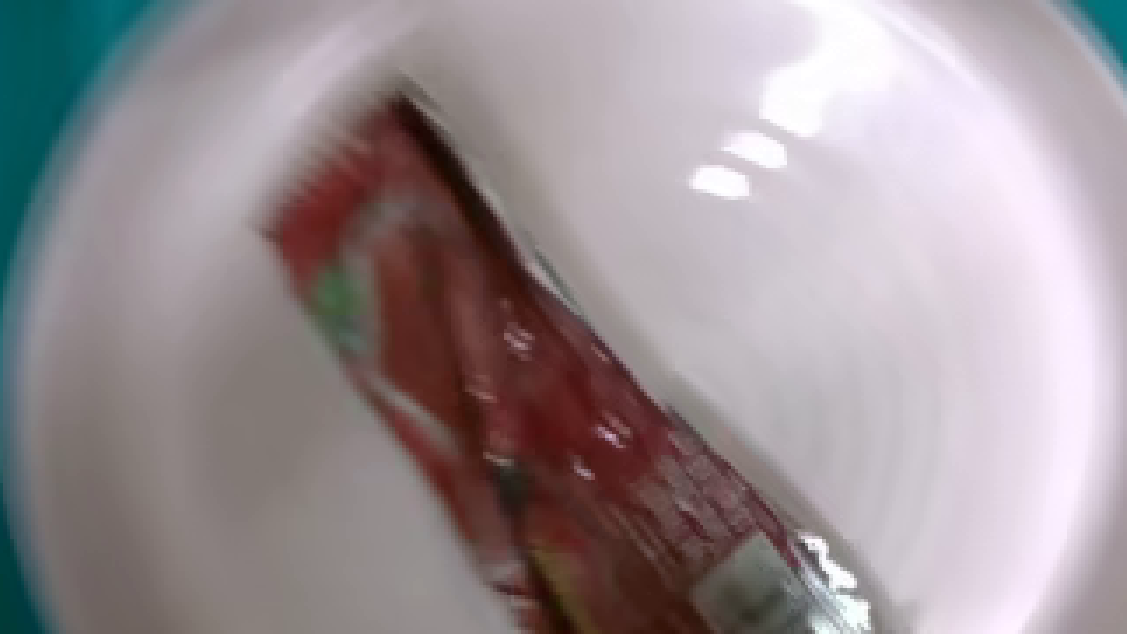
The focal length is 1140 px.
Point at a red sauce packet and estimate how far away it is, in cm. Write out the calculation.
Location: (687, 607)
Edge pixels: (501, 590), (708, 453)
Size in pixels = sqrt((708 - 501)^2 + (590 - 453)^2) = 248 px
Physical size: about 4.1 cm
Depth = focal length * physical size / size in pixels = 1140 * 4.1 / 248 = 18.8 cm
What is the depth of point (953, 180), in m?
0.190
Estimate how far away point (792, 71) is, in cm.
18.3
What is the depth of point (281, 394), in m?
0.187
